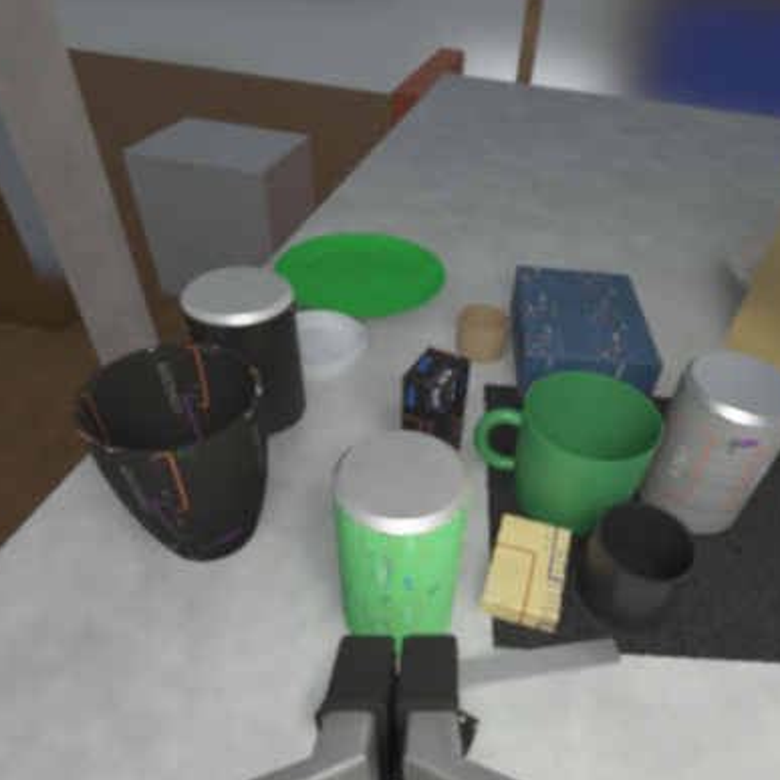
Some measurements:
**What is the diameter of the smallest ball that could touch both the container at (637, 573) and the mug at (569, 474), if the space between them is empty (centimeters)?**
1

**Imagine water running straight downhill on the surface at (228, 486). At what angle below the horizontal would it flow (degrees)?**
85

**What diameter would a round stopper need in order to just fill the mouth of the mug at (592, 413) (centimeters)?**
9

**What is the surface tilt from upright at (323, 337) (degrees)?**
88

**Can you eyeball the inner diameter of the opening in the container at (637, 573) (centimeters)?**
5

